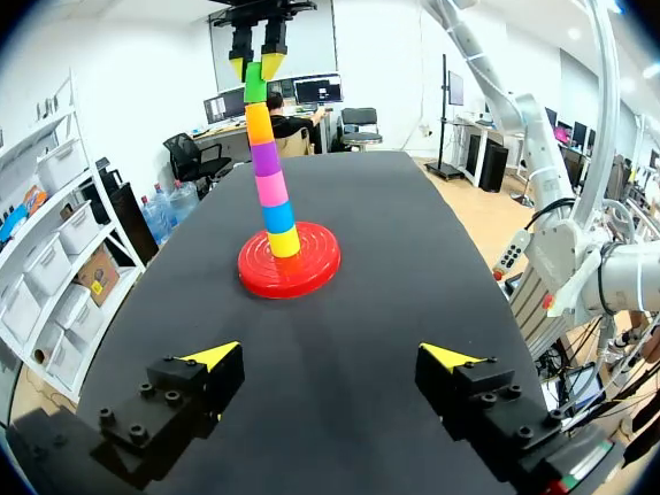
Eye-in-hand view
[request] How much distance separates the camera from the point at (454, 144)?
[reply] 2.74 m
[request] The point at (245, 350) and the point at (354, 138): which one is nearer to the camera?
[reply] the point at (245, 350)
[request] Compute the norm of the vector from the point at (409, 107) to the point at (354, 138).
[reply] 1.54 m
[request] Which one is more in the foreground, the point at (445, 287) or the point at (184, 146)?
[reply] the point at (445, 287)
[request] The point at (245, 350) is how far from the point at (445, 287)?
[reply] 0.29 m
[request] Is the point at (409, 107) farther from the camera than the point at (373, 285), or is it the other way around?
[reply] the point at (409, 107)
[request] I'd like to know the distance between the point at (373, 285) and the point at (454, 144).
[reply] 3.23 m
